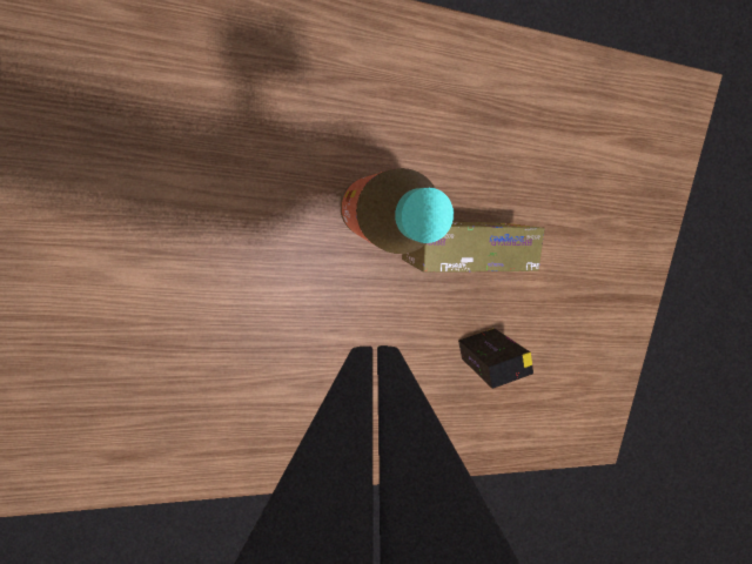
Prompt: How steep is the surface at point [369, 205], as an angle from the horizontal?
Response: about 64 degrees

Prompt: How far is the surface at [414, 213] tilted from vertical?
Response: about 90 degrees

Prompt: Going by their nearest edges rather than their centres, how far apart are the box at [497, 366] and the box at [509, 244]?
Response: about 3 inches

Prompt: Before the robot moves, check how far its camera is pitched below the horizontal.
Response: about 72 degrees

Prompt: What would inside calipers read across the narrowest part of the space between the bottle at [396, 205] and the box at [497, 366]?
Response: about 6 inches

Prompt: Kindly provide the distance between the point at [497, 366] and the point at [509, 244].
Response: about 5 inches

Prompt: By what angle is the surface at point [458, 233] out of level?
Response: about 1 degree

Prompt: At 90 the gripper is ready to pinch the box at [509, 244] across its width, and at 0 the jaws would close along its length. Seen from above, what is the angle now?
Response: about 2 degrees

